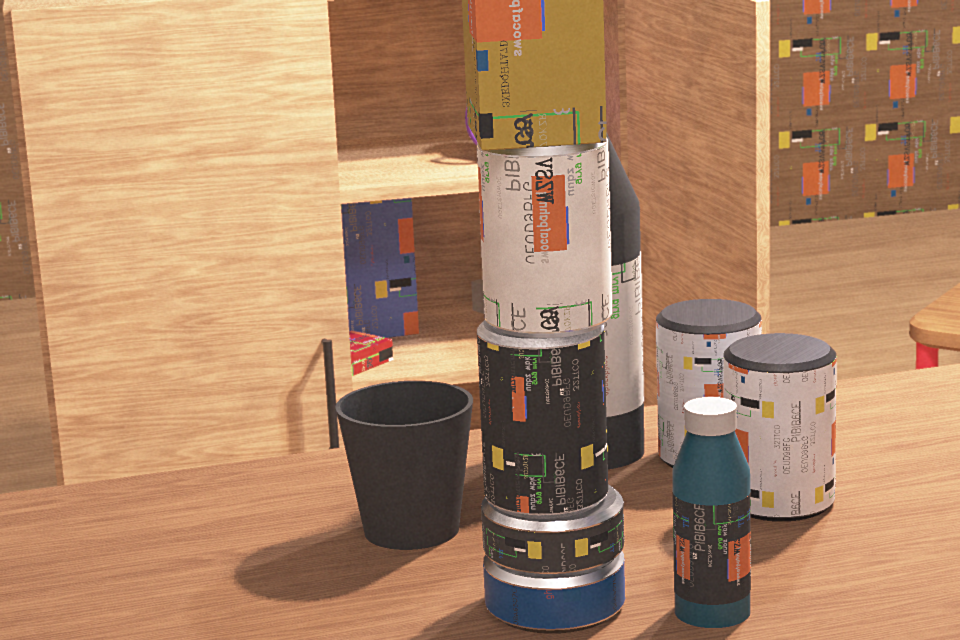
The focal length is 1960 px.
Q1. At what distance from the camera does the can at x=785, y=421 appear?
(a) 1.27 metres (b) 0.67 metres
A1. (a) 1.27 metres

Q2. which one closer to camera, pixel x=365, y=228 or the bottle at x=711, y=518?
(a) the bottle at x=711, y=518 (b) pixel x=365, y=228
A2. (a) the bottle at x=711, y=518

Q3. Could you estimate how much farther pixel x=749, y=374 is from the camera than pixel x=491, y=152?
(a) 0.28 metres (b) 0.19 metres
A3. (b) 0.19 metres

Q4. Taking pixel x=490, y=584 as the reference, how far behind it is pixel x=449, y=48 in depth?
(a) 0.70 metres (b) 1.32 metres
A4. (b) 1.32 metres

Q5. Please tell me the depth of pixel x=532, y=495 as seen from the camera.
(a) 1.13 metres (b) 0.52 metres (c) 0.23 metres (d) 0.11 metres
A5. (a) 1.13 metres

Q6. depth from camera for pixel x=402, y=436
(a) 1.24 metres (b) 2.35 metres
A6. (a) 1.24 metres

